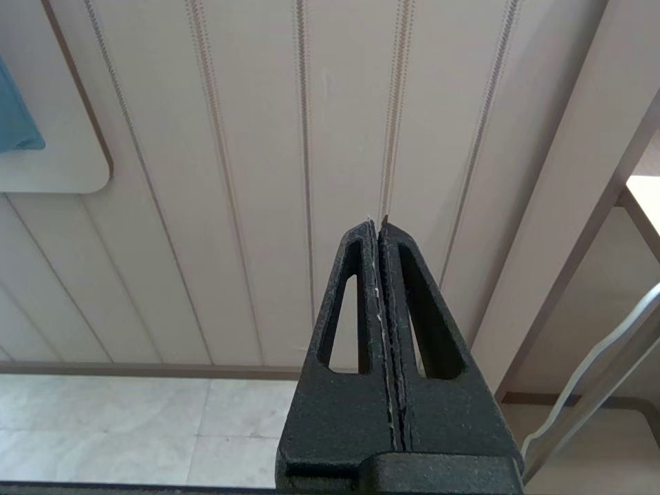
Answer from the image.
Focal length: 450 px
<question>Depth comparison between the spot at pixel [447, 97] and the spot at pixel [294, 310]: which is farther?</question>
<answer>The spot at pixel [294, 310]</answer>
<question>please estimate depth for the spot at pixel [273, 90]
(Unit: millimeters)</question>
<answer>590 mm</answer>
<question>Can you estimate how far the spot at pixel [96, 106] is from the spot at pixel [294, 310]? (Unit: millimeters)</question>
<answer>516 mm</answer>
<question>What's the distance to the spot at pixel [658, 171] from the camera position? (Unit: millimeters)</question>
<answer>484 mm</answer>
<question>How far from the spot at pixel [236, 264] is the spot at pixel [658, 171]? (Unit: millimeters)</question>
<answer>646 mm</answer>
